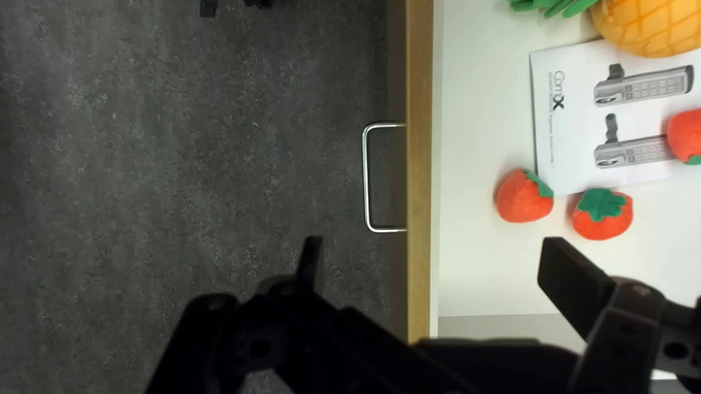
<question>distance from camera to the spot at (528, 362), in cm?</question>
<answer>Approx. 8.9 cm.</answer>
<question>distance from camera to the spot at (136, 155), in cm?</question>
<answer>Approx. 120.5 cm.</answer>
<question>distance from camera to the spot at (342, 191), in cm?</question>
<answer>Approx. 122.6 cm.</answer>
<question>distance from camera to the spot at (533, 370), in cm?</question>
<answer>Approx. 8.7 cm.</answer>
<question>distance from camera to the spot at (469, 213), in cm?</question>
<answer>Approx. 43.5 cm.</answer>
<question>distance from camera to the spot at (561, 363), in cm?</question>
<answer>Approx. 8.9 cm.</answer>
